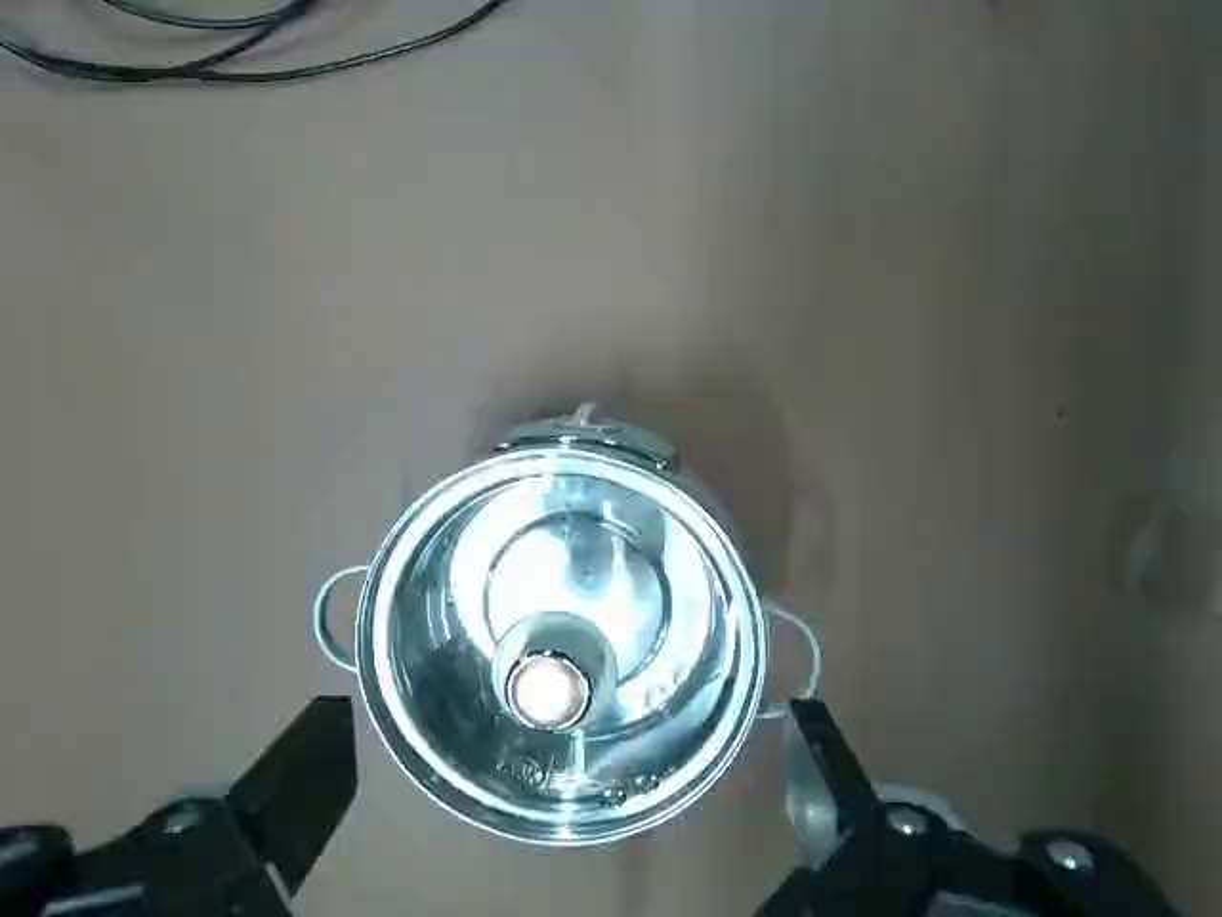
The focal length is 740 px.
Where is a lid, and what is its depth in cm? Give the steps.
Pixel: (562, 650)
Opposite edges: (382, 736), (739, 557)
Apparent size = √((739 − 382)² + (736 − 557)²) = 399 px
Physical size ≈ 23.4 cm
Depth = focal length × physical size / apparent size = 740 × 23.4 / 399 = 43.4 cm
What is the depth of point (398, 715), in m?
0.43
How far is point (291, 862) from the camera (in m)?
0.12
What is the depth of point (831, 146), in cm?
52.0
